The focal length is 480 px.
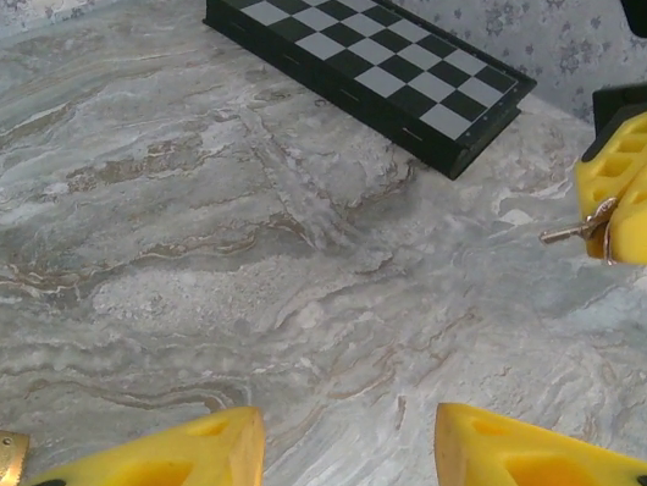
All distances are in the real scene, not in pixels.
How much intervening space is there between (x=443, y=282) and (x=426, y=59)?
0.28 metres

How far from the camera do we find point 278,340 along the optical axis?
0.34 metres

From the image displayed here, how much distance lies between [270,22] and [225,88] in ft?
0.30

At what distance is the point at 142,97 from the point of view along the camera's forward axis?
473mm

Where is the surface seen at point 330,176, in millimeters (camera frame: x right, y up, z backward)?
(7, 62, -447)

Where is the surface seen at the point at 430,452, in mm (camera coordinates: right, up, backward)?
(69, -135, -302)

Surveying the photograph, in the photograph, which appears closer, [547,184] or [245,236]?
[245,236]

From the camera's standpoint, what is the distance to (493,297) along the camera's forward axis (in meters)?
0.39

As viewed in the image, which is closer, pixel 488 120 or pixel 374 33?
pixel 488 120

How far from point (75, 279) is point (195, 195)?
11.4 cm

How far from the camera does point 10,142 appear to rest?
0.41m

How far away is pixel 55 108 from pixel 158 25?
18.0 centimetres

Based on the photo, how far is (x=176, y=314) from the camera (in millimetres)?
334

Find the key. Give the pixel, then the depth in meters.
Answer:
(584, 228), 0.152 meters

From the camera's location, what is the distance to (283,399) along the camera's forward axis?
309mm

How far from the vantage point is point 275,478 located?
0.28 m

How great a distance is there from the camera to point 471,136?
1.493ft

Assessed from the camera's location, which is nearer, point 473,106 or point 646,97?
point 646,97
